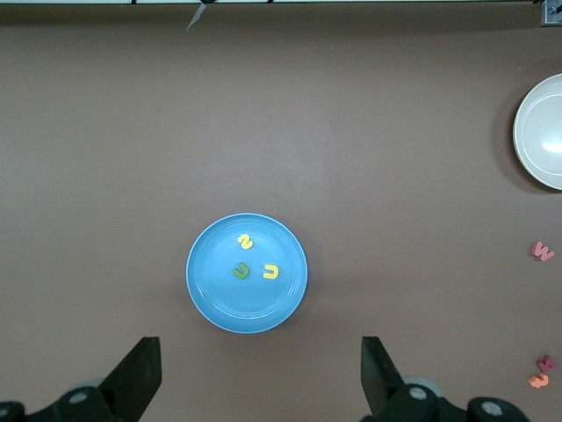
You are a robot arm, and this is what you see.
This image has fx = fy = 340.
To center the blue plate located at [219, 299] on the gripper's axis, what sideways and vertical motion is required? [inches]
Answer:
Left by 3.8in and down by 4.5in
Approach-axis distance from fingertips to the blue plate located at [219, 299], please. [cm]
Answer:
39.8cm
